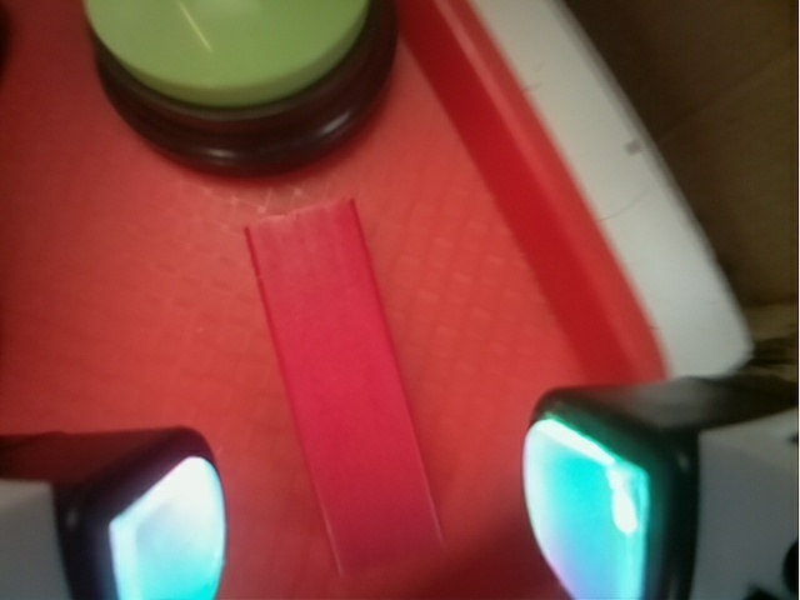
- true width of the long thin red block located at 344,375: 0.029 m
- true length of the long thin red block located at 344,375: 0.092 m
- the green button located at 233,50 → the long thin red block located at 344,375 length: 0.082 m
